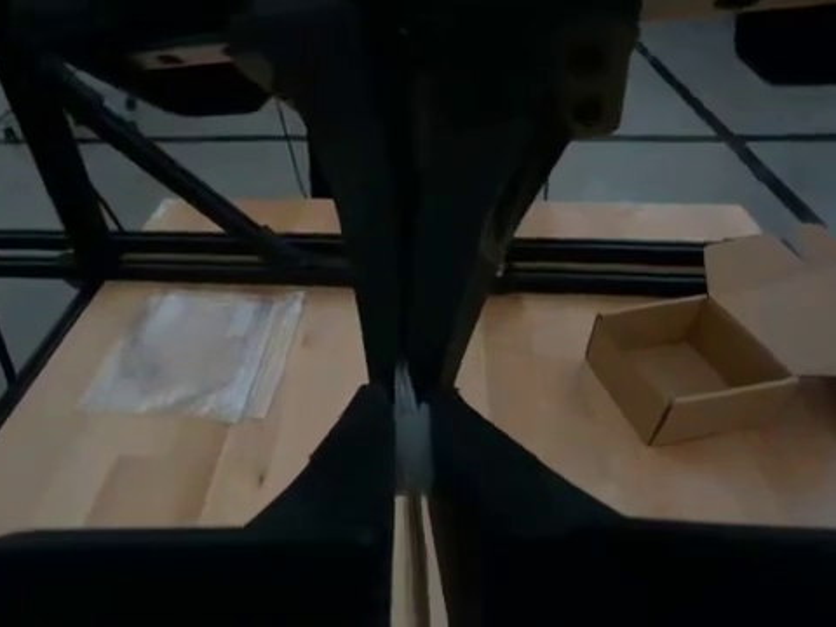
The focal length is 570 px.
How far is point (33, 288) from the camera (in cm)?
173.6
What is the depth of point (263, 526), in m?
0.056
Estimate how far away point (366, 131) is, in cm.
10.5
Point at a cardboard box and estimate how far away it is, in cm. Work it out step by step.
Position in the image: (699, 359)
Edge pixels: (712, 245), (781, 414)
Size in pixels = sqrt((781 - 712)^2 + (414 - 245)^2) = 183 px
Real size: about 15.6 cm
Depth = focal length * real size / size in pixels = 570 * 15.6 / 183 = 48.6 cm
